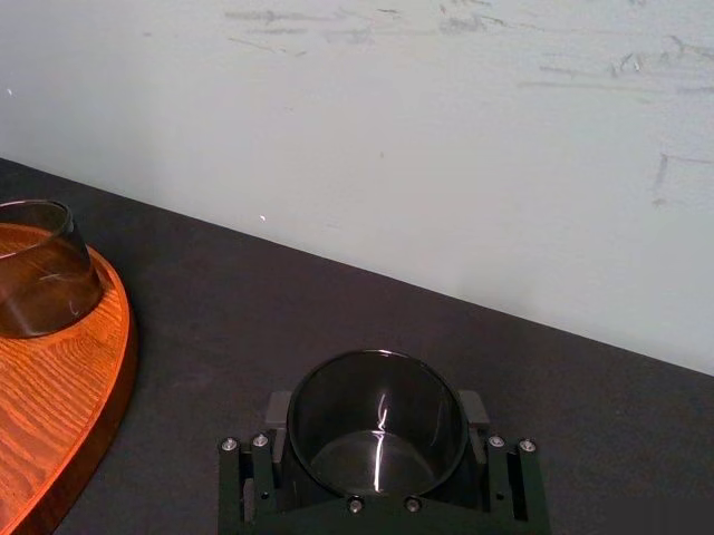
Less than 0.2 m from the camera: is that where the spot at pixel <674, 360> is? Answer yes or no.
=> no
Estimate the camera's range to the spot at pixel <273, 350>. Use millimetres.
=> 273 mm
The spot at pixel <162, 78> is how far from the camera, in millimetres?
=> 336 mm
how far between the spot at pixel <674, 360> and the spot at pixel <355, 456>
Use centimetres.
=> 22.7 cm
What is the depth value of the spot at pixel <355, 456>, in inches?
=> 7.5 in
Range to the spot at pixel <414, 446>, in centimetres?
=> 19.0 cm
